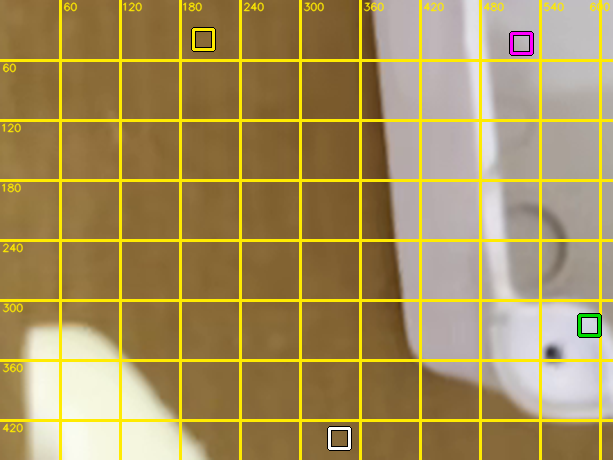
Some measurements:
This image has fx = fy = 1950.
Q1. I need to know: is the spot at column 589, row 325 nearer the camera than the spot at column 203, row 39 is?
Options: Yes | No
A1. Yes

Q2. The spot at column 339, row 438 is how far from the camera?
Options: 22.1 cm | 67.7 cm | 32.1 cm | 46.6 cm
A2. 22.1 cm

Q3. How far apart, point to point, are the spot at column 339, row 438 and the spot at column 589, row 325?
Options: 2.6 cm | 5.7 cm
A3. 5.7 cm

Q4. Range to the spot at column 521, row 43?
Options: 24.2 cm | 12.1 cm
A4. 24.2 cm

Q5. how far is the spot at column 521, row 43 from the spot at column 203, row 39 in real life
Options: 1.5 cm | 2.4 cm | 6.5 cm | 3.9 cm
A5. 3.9 cm

